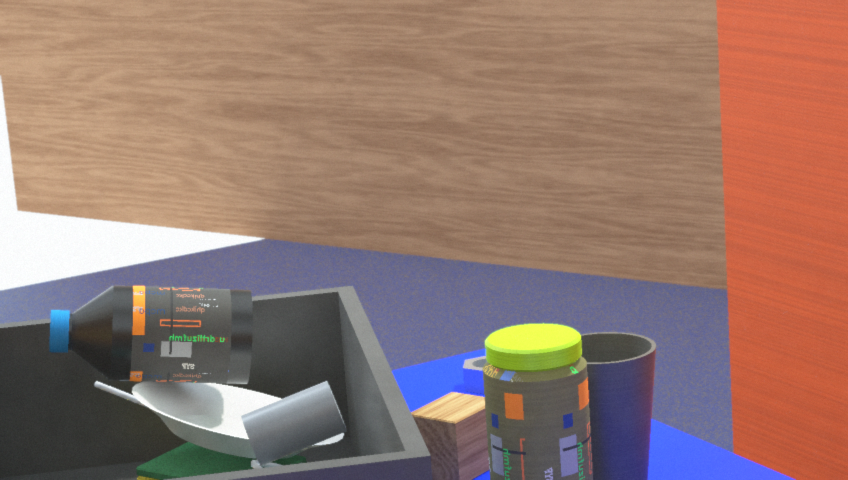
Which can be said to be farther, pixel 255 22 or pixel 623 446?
pixel 255 22

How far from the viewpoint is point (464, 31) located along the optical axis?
18.445 feet

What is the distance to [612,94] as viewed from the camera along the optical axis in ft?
17.639

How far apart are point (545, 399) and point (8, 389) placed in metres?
0.445

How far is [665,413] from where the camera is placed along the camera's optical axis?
436.6 cm

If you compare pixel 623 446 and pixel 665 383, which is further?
pixel 665 383

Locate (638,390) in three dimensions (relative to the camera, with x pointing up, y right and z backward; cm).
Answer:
(-10.2, 14.5, -135.1)

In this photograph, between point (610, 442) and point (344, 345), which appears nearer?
point (610, 442)

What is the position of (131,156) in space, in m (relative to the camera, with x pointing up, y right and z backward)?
(0.274, -0.961, -6.545)

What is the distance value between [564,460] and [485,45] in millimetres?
4349

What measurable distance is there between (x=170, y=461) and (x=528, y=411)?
27.4 cm

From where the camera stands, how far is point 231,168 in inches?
247.53

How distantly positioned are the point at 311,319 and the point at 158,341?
0.160 meters

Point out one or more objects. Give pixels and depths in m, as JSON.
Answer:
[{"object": "bottle", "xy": [161, 334], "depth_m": 1.395}, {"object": "cylinder", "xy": [293, 423], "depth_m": 1.294}]

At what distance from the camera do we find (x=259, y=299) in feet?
4.962

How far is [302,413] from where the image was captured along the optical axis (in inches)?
51.00

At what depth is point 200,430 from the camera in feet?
4.379

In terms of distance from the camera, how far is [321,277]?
574.4 centimetres
